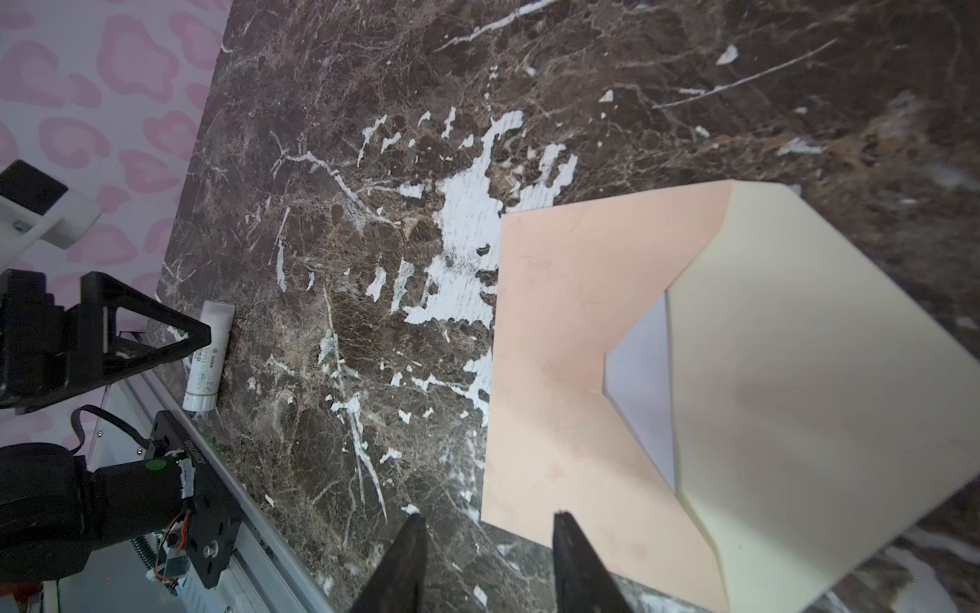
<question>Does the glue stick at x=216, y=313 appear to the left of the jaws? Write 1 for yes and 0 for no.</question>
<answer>1</answer>
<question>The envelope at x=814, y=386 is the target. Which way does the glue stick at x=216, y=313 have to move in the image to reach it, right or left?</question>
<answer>Right</answer>
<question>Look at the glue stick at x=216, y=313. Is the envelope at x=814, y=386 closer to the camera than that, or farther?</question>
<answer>Closer</answer>
